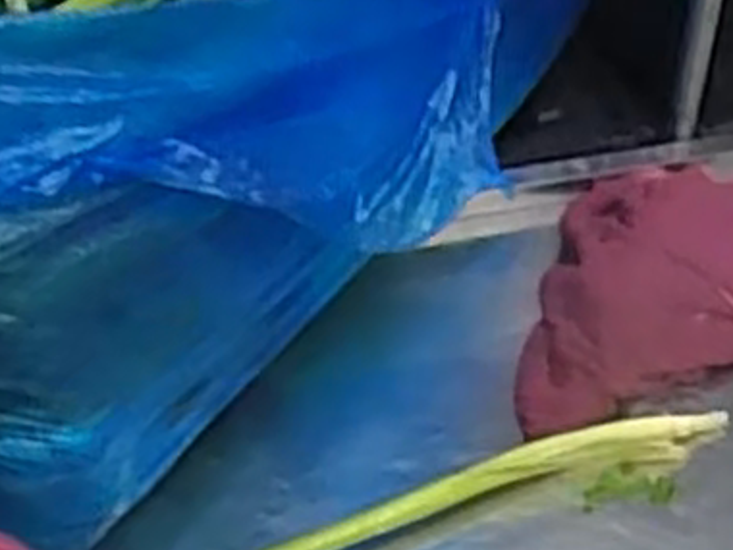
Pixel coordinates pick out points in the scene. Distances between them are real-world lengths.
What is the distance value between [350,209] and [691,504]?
24.4 centimetres

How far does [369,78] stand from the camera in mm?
718

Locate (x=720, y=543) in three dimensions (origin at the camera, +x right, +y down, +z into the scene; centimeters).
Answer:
(18.3, 13.9, 73.3)

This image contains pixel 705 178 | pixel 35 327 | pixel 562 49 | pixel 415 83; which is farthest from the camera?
pixel 562 49

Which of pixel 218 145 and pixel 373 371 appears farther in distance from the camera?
pixel 373 371

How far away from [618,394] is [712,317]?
3.57 inches

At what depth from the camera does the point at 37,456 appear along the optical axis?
0.60 m

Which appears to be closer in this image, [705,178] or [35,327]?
[35,327]

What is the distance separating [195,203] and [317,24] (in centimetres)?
12.4

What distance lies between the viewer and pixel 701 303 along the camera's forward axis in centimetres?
82.7

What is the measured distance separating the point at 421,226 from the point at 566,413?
14.9cm

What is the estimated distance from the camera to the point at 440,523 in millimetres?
741

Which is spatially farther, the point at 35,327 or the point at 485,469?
the point at 485,469

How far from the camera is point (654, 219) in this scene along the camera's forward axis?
0.86 meters

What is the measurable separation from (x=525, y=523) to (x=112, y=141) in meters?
0.30

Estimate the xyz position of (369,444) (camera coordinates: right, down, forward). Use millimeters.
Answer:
(2, 92, 782)

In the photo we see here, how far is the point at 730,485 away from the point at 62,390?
14.44 inches

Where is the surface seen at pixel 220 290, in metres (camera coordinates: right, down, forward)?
(-0.066, 0.007, 0.654)

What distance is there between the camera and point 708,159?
0.95 metres

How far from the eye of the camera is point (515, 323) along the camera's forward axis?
0.83 m

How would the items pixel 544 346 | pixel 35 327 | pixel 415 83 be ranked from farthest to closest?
1. pixel 544 346
2. pixel 415 83
3. pixel 35 327

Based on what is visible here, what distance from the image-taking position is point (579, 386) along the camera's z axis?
0.77m

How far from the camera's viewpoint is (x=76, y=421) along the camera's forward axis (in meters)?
0.60
